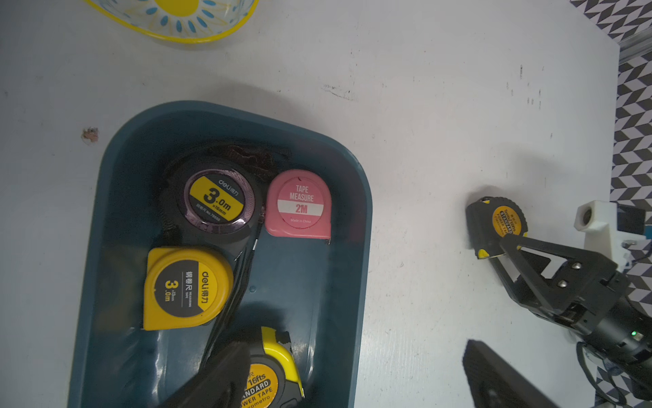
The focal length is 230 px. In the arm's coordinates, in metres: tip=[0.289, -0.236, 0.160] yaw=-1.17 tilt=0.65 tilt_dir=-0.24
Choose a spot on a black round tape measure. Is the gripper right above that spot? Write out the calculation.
Black round tape measure: at (215, 199)
Going straight down, the gripper lands at: (282, 275)
Offset right in the picture ~ -0.056 m
Offset up in the picture ~ 0.065 m
Picture right, in the arm's axes = (cos(yaw), sin(yaw)) = (cos(-1.17), sin(-1.17)) = (0.390, -0.921)
Picture up, in the arm's axes = (-sin(yaw), cos(yaw)) = (0.921, 0.390)
Move = offset right * picture right + offset up * picture up = -0.056 * (0.390, -0.921) + 0.065 * (0.921, 0.390) = (0.038, 0.077) m
Goal = tip + move = (0.289, -0.236) + (0.038, 0.077) = (0.327, -0.159) m
Distance to move = sqrt(0.038**2 + 0.077**2) = 0.086 m
Lined up (within 0.02 m)? 0.086 >= 0.02, so no
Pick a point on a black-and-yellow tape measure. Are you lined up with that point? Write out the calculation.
Black-and-yellow tape measure: at (507, 220)
Going straight down, the gripper lands at: (282, 275)
Offset right in the picture ~ 0.282 m
Offset up in the picture ~ 0.052 m
Picture right, in the arm's axes = (cos(yaw), sin(yaw)) = (cos(-1.17), sin(-1.17)) = (0.390, -0.921)
Picture up, in the arm's axes = (-sin(yaw), cos(yaw)) = (0.921, 0.390)
Move = offset right * picture right + offset up * picture up = 0.282 * (0.390, -0.921) + 0.052 * (0.921, 0.390) = (0.158, -0.239) m
Goal = tip + move = (0.289, -0.236) + (0.158, -0.239) = (0.447, -0.475) m
Distance to move = sqrt(0.158**2 + (-0.239)**2) = 0.287 m
Lined up (within 0.02 m)? 0.287 >= 0.02, so no
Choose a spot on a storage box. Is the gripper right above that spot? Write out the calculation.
Storage box: at (229, 112)
Going straight down, the gripper lands at: (282, 275)
Offset right in the picture ~ -0.047 m
Offset up in the picture ~ 0.115 m
Picture right, in the arm's axes = (cos(yaw), sin(yaw)) = (cos(-1.17), sin(-1.17)) = (0.390, -0.921)
Picture up, in the arm's axes = (-sin(yaw), cos(yaw)) = (0.921, 0.390)
Move = offset right * picture right + offset up * picture up = -0.047 * (0.390, -0.921) + 0.115 * (0.921, 0.390) = (0.088, 0.088) m
Goal = tip + move = (0.289, -0.236) + (0.088, 0.088) = (0.377, -0.148) m
Distance to move = sqrt(0.088**2 + 0.088**2) = 0.124 m
Lined up (within 0.02 m)? 0.124 >= 0.02, so no
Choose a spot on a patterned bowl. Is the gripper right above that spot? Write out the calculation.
Patterned bowl: at (168, 20)
Going straight down, the gripper lands at: (282, 275)
Offset right in the picture ~ -0.092 m
Offset up in the picture ~ 0.196 m
Picture right, in the arm's axes = (cos(yaw), sin(yaw)) = (cos(-1.17), sin(-1.17)) = (0.390, -0.921)
Picture up, in the arm's axes = (-sin(yaw), cos(yaw)) = (0.921, 0.390)
Move = offset right * picture right + offset up * picture up = -0.092 * (0.390, -0.921) + 0.196 * (0.921, 0.390) = (0.145, 0.161) m
Goal = tip + move = (0.289, -0.236) + (0.145, 0.161) = (0.434, -0.075) m
Distance to move = sqrt(0.145**2 + 0.161**2) = 0.217 m
Lined up (within 0.02 m)? 0.217 >= 0.02, so no
